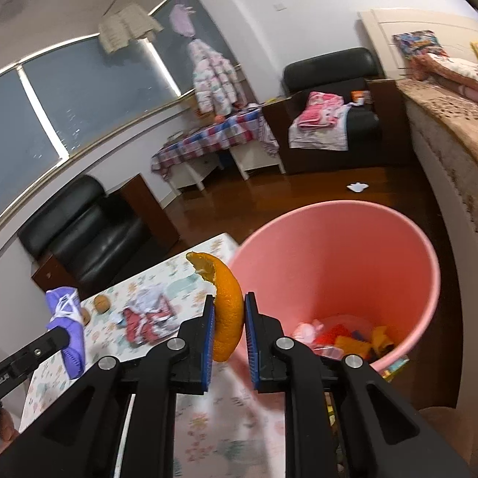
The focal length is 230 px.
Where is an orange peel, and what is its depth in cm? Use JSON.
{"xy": [225, 313], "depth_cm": 10.9}
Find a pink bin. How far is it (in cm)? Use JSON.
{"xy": [338, 265], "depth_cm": 30.5}
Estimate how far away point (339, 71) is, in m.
1.186
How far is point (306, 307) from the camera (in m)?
0.358
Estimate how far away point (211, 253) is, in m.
0.352
